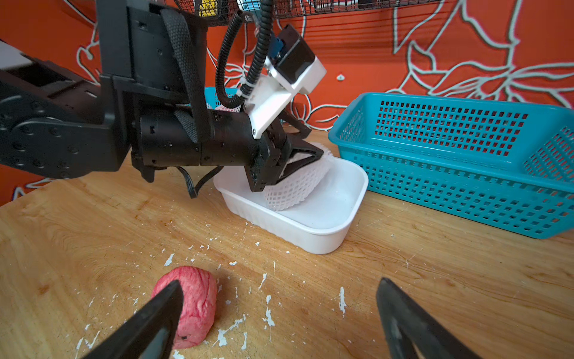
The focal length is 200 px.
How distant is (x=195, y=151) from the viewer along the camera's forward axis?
196mm

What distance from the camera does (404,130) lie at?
491mm

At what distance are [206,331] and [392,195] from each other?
1.117 ft

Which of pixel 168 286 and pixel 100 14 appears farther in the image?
pixel 100 14

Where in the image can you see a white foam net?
[295,186]

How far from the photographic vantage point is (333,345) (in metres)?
0.214

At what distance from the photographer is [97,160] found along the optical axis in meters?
0.165

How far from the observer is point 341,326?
226 millimetres

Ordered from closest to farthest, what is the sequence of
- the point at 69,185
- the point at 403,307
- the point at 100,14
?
1. the point at 403,307
2. the point at 100,14
3. the point at 69,185

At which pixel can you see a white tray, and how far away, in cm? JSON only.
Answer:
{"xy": [310, 231], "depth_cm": 25.1}

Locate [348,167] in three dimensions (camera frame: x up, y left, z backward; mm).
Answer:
(11, -119, -353)

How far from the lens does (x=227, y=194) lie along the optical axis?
0.318 m

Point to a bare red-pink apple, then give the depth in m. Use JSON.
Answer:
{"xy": [189, 304], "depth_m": 0.201}

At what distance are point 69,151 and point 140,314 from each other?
153mm

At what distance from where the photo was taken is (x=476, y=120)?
417mm

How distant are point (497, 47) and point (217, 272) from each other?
62.7 cm

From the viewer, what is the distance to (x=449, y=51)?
0.418 metres

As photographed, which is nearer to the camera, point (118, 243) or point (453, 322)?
point (453, 322)

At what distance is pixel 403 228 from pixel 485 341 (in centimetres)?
14.0

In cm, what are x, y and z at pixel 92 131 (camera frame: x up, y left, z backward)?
(3.1, 14.3, -15.2)
